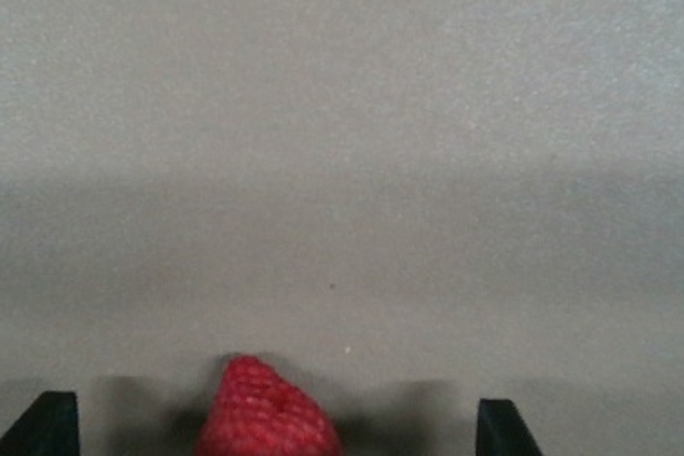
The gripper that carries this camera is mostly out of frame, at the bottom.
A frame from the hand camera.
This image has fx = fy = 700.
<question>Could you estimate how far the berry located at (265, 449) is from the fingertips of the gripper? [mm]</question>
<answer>approximately 29 millimetres</answer>
